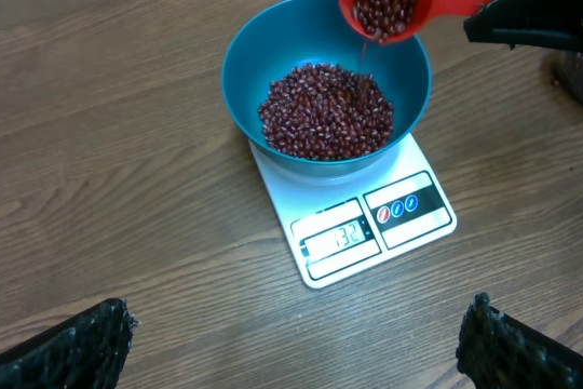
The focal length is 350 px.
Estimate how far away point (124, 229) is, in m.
0.34
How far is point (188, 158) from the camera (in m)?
0.37
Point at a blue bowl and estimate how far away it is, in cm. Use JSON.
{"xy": [298, 32], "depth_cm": 33.4}
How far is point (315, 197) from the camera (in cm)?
32.7
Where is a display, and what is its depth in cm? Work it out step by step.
Pixel: (341, 237)
Edge pixels: (309, 250), (361, 229)
Size in pixels = √((361 − 309)² + (250 − 229)²) = 56 px
True size ≈ 5.1 cm
Depth = focal length × true size ÷ size in pixels = 350 × 5.1 ÷ 56 = 31.9 cm
